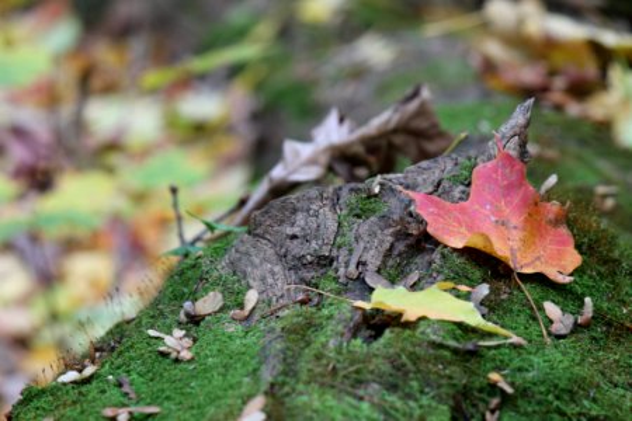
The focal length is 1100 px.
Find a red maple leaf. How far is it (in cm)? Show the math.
Location: (504, 221)
Endpoints: (405, 191), (580, 256)
Apparent size = sqrt((580 - 405)^2 + (256 - 191)^2) = 187 px
True size: about 8.7 cm
Distance from the camera = focal length * true size / apparent size = 1100 * 8.7 / 187 = 51.2 cm
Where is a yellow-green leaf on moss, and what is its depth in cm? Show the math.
Location: (430, 308)
Endpoints: (354, 302), (513, 334)
Apparent size = sqrt((513 - 354)^2 + (334 - 302)^2) = 162 px
True size: about 6.8 cm
Distance from the camera = focal length * true size / apparent size = 1100 * 6.8 / 162 = 46.2 cm
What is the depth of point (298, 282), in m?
0.512
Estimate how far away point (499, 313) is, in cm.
49.2
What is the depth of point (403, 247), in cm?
51.7
